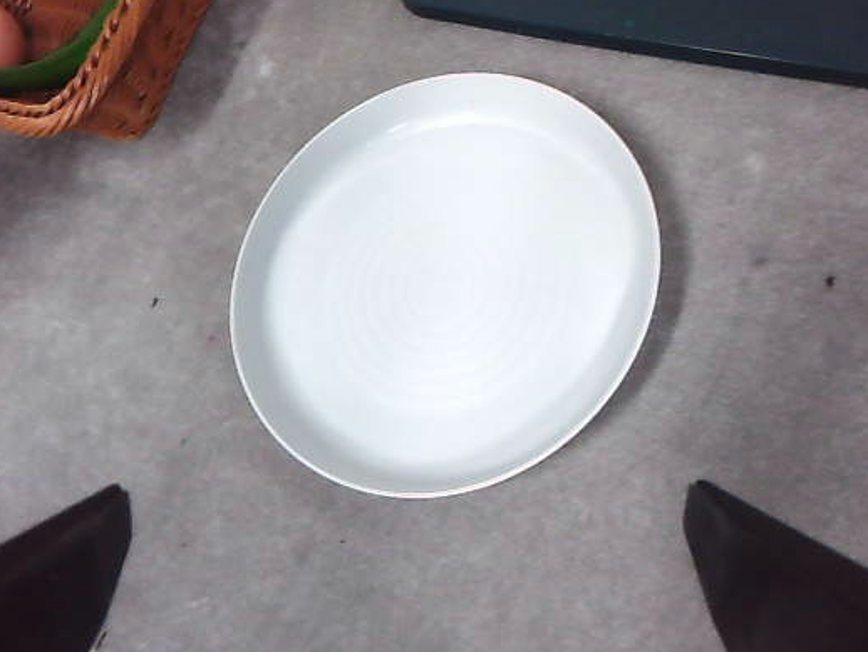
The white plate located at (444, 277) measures 0.187 m across.
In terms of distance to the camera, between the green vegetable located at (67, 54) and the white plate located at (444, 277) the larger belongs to the green vegetable.
